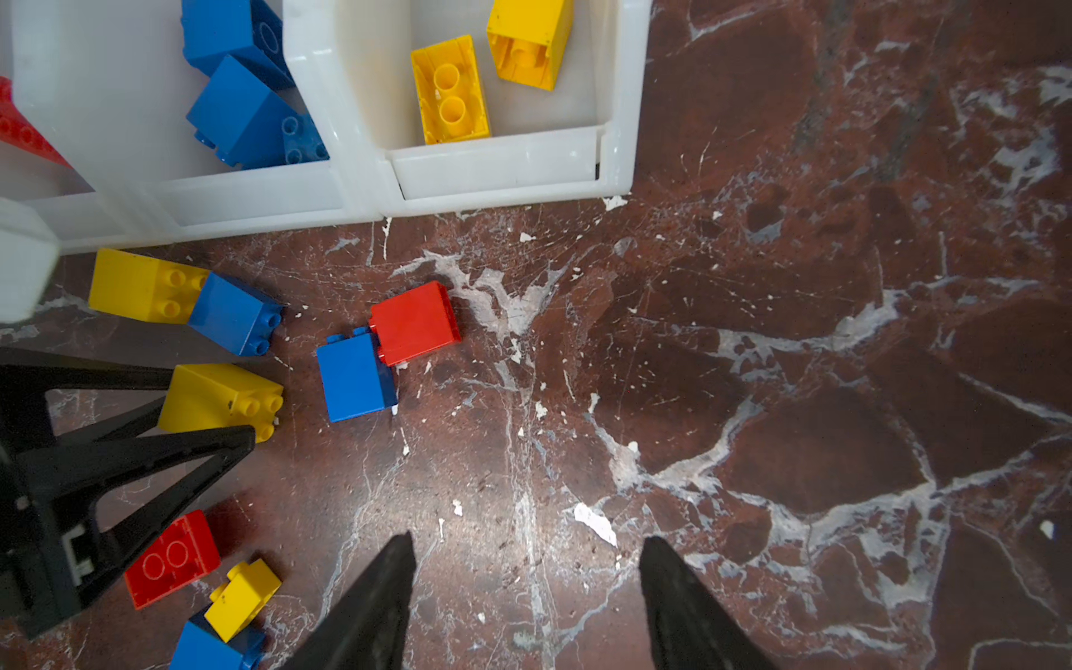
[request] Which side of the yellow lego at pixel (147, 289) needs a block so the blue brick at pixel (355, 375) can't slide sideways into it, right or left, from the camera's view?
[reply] right
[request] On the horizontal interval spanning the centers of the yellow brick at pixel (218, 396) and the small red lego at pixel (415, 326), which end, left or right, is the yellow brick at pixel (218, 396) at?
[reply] left
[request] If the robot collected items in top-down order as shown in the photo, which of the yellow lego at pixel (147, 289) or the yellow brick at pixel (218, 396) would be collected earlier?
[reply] the yellow lego
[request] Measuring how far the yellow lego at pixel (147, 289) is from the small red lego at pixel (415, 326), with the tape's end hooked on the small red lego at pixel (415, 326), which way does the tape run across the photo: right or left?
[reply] left
